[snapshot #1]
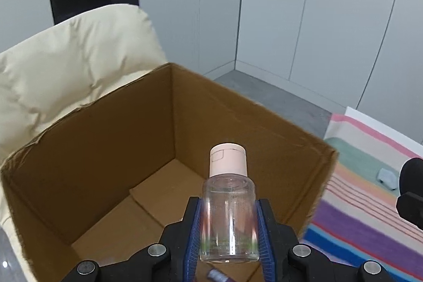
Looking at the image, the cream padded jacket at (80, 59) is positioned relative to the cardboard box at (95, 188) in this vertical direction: up.
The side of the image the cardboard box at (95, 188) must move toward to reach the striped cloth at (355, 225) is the right.
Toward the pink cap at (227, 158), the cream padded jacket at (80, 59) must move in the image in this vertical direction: down.
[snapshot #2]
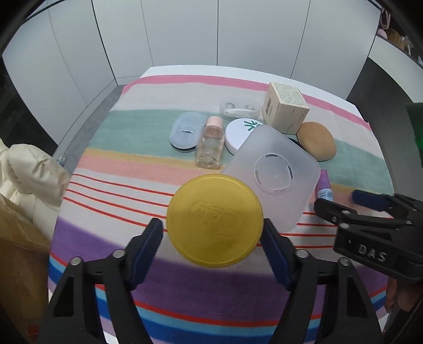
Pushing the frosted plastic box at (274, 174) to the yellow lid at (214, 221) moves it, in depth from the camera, closer
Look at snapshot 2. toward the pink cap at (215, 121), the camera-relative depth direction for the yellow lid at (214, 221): farther
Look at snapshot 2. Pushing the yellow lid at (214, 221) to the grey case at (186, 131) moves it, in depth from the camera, farther
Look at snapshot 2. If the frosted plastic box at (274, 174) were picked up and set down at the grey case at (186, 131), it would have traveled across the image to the left.
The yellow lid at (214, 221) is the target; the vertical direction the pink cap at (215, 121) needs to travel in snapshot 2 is down.
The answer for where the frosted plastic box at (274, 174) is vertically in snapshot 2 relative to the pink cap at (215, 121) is down.
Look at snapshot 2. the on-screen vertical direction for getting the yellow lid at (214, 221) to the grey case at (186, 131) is up
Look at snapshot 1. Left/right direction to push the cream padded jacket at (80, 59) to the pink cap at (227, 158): right.
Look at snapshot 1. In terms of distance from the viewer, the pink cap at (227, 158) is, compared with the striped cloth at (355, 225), closer.
